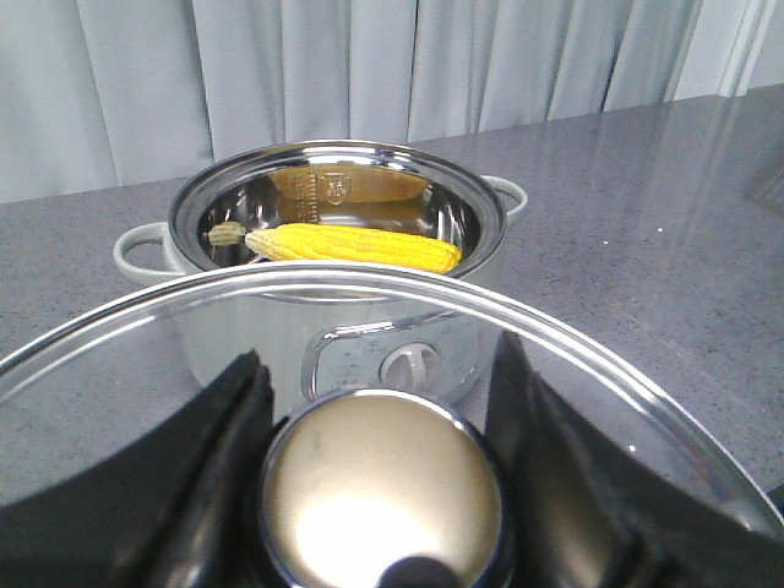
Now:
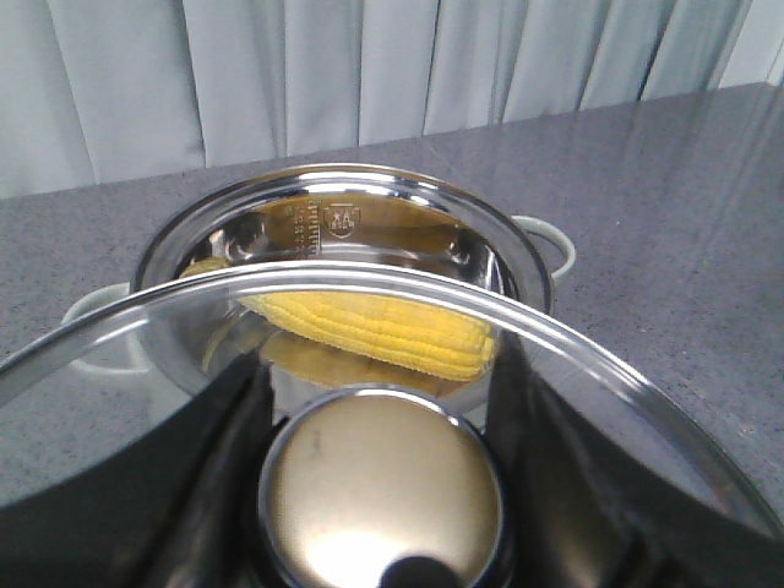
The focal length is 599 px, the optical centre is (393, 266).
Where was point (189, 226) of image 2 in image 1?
[209, 183]
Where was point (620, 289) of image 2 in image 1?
[579, 254]
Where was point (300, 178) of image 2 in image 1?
[299, 152]
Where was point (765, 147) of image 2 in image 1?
[713, 146]
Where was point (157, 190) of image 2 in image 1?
[173, 189]
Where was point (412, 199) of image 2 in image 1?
[390, 165]
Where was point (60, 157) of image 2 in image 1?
[89, 160]
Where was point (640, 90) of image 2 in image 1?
[601, 102]
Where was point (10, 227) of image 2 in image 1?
[46, 218]
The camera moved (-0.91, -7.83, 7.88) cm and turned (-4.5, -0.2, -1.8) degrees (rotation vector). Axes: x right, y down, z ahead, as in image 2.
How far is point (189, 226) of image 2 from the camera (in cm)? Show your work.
Same point in image 1: (209, 183)
Lens distortion: small
Without the rotation = (209, 183) rotated by (4.5, 0.2, 1.8) degrees = (212, 129)
Parallax in y = 129 − 226 = -97 px
Pixels from centre = 129 − 266 = -137 px
Depth = (focal length × move down − pixels from centre × move ahead) ÷ parallax = (599 × (-7.83) − (-137) × 7.88) ÷ (-97) = (-4690.17 − (-1079.56)) ÷ (-97) = -3610.61 ÷ (-97) = 37.2 cm
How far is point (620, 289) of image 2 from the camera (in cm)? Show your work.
Same point in image 1: (579, 254)
Lens distortion: small
Without the rotation = (579, 254) rotated by (4.5, 0.2, 1.8) degrees = (583, 213)
Parallax in y = 213 − 289 = -76 px
Pixels from centre = 213 − 266 = -53 px
Depth = (focal length × move down − pixels from centre × move ahead) ÷ parallax = (599 × (-7.83) − (-53) × 7.88) ÷ (-76) = (-4690.17 − (-417.64)) ÷ (-76) = -4272.53 ÷ (-76) = 56.2 cm
